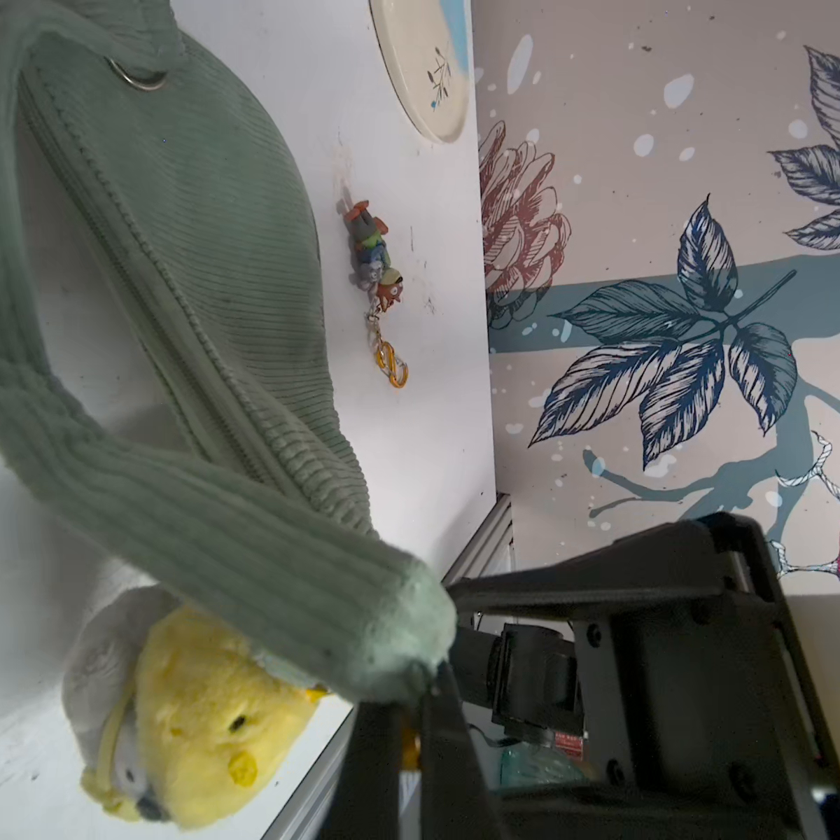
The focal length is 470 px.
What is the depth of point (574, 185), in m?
0.645
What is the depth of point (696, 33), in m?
0.553
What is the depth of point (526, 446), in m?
0.751
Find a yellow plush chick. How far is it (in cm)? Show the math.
Position in the image: (201, 712)
Endpoints: (136, 680), (274, 775)
Size in pixels = √((274 − 136)² + (775 − 680)²) = 168 px
Real size ≈ 4.8 cm
Distance from the camera = focal length × real size / size in pixels = 470 × 4.8 / 168 = 13.4 cm
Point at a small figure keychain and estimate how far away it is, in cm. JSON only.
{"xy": [375, 269], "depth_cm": 36.3}
